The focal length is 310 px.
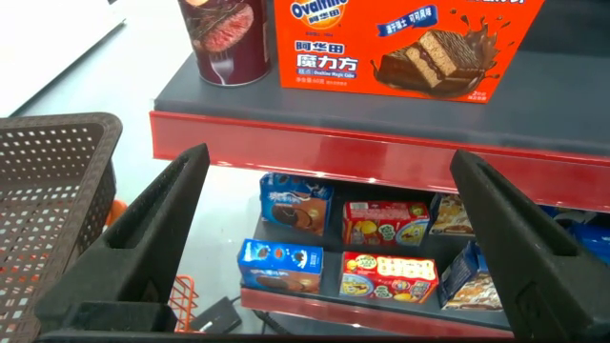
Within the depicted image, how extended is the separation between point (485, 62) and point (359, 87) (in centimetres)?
9.1

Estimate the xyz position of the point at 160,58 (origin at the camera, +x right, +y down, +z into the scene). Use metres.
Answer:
(-0.855, -0.695, 1.850)

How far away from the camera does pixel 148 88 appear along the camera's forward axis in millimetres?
1683

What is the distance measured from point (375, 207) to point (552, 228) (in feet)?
1.542

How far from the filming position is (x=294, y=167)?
25.3 cm

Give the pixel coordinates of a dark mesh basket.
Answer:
[48, 191]

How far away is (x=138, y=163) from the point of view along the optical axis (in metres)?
1.352

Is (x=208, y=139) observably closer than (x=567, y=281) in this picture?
No

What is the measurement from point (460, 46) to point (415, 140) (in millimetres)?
72

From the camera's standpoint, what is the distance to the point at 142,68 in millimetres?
1792

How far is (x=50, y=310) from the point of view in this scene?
6.3 centimetres

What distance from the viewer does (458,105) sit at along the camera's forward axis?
0.821 feet

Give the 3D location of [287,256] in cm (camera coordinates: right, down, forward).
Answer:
(-2.7, 12.8, 49.1)

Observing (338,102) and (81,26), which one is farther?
(81,26)

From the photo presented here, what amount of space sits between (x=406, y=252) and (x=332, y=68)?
43.1 centimetres

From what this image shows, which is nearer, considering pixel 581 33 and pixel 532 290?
pixel 532 290

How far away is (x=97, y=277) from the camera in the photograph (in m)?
0.071

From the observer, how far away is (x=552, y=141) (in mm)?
225
